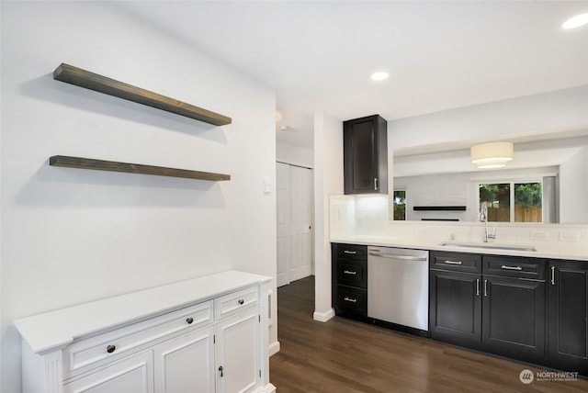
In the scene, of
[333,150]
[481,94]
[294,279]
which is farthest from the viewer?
[294,279]

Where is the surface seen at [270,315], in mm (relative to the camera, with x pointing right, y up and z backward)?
(-215, -1092, -2650)

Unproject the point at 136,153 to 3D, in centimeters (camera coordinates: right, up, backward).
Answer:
(-94, 26, -173)

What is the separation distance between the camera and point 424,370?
2.41m

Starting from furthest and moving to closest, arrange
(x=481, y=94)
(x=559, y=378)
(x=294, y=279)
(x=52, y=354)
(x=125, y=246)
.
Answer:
1. (x=294, y=279)
2. (x=481, y=94)
3. (x=559, y=378)
4. (x=125, y=246)
5. (x=52, y=354)

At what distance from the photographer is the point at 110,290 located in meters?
1.58

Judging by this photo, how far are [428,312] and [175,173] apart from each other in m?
2.79

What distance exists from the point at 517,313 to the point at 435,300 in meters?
0.66

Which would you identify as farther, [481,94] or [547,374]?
[481,94]

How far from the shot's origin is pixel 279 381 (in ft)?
7.41

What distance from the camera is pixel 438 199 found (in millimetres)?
3641

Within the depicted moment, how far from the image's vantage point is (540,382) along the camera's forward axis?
2.26 meters

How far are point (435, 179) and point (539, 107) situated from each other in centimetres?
123

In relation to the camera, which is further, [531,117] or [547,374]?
[531,117]

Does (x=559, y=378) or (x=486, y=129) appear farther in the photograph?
(x=486, y=129)

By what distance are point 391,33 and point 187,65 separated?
1.41m

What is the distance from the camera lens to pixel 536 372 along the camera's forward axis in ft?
7.88

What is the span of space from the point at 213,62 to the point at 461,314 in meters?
3.19

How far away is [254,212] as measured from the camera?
8.29 feet

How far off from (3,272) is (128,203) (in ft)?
1.96

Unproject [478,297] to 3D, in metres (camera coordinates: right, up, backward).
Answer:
(1.75, -0.96, -2.74)

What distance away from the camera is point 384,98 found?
3.09 meters

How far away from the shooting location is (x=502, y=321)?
2627 millimetres
